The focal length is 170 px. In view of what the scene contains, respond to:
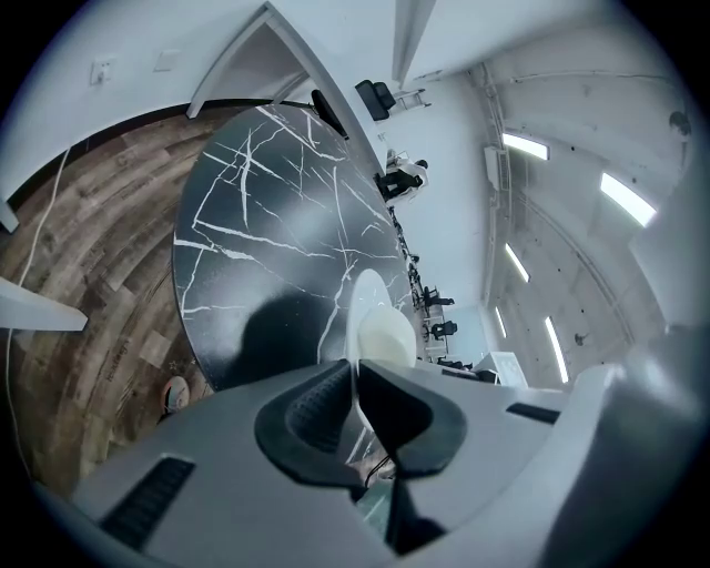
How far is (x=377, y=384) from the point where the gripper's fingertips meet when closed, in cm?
2.8

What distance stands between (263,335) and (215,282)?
0.056 meters

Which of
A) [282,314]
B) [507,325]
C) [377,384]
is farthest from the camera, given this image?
[507,325]

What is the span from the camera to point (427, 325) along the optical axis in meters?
5.470

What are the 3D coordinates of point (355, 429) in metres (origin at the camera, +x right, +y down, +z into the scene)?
(0.002, 0.208, 0.186)

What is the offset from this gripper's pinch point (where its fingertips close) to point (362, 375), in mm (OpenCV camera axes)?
(-3, 6, -14)

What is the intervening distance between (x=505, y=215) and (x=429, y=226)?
209.5cm

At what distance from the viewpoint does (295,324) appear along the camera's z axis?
0.510ft

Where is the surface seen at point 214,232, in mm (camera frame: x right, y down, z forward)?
(-105, -36, 102)

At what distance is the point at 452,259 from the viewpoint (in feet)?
16.361

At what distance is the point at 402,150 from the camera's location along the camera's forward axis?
3206 mm

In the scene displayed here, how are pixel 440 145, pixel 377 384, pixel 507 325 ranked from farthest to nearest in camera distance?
pixel 507 325 → pixel 440 145 → pixel 377 384

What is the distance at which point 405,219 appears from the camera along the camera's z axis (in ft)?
14.382

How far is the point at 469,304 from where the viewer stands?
6077 millimetres

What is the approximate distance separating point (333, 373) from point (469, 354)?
6775 mm

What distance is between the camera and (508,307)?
5112mm

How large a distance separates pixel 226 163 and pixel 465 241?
18.664ft

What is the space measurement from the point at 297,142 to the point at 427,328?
6029mm

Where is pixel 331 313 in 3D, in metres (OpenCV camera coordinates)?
(-0.029, 0.042, 0.207)

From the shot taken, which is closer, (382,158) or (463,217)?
(382,158)

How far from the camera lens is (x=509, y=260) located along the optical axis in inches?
160.79

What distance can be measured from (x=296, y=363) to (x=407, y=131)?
14.890 ft

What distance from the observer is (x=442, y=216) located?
4127 millimetres

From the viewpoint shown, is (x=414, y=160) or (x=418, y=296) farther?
(x=418, y=296)

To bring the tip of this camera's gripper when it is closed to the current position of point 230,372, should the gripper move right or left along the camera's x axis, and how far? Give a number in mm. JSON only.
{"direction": "left", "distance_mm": 94}

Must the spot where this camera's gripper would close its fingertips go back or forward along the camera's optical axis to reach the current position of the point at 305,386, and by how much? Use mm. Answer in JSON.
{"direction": "back", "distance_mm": 40}
